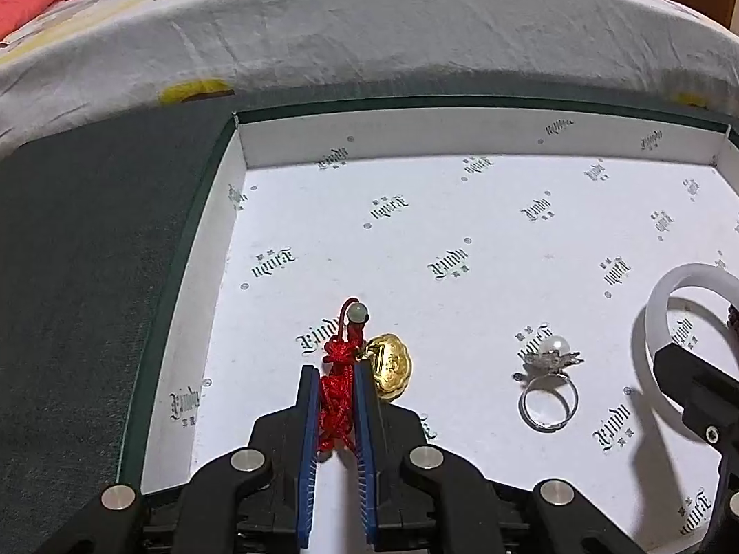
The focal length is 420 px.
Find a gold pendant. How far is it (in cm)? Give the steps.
Pixel: (391, 359)
Endpoints: (378, 335), (401, 394)
Size in the image = √((401 − 378)² + (394 − 335)²) = 63 px
True size ≈ 2.1 cm
Distance from the camera = focal length × true size / size in the image = 420 × 2.1 / 63 = 14.0 cm
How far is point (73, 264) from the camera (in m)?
0.199
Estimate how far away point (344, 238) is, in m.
0.183
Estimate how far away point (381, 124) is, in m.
0.207
